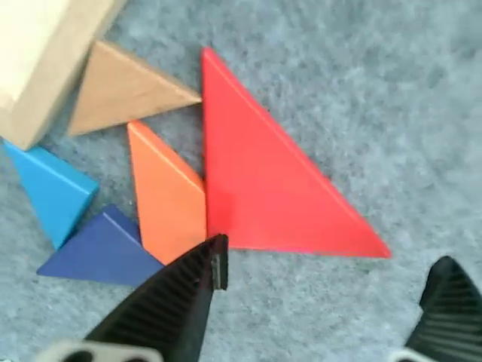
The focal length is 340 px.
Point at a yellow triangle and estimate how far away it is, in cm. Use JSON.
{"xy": [123, 90], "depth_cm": 10.6}
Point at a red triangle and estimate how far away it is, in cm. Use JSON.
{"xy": [269, 197], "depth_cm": 12.2}
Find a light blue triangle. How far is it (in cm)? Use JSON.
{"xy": [61, 192], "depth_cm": 12.4}
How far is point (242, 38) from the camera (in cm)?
10.6
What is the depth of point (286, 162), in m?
0.12
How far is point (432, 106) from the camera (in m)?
0.11
